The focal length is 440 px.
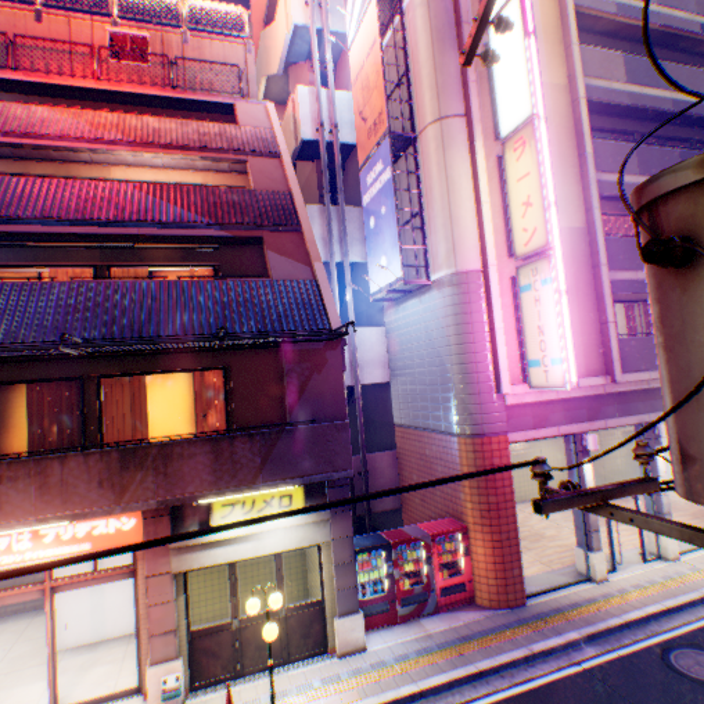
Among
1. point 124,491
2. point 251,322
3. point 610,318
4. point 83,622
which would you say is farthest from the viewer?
point 610,318

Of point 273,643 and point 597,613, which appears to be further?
point 597,613

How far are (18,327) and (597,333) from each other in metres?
14.7

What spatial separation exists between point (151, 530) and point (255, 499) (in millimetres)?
2181

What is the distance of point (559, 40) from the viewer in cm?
1407

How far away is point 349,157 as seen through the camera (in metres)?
19.2

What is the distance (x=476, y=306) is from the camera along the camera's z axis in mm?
12247

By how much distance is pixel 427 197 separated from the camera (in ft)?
43.2

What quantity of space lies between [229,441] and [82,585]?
177 inches

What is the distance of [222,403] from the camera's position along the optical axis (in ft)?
35.0

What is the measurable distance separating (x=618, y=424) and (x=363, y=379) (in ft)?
27.0

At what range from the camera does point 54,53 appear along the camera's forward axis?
15.1 m

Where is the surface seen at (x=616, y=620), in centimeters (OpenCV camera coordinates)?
(637, 648, 1087)

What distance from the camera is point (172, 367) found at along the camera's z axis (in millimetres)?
10043

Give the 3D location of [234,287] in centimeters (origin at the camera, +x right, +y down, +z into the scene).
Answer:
(-273, -150, 1025)

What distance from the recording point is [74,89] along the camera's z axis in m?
14.4

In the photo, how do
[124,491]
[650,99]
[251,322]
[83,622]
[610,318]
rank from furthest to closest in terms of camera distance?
[650,99] > [610,318] > [83,622] > [251,322] > [124,491]

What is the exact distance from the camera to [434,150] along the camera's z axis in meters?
12.8

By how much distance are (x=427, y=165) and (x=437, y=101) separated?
1756 mm

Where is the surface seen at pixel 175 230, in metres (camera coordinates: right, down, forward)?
(-4.45, -3.05, 11.07)

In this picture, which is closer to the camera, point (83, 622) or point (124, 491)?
point (124, 491)

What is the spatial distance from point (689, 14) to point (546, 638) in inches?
830

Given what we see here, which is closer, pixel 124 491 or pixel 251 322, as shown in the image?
pixel 124 491
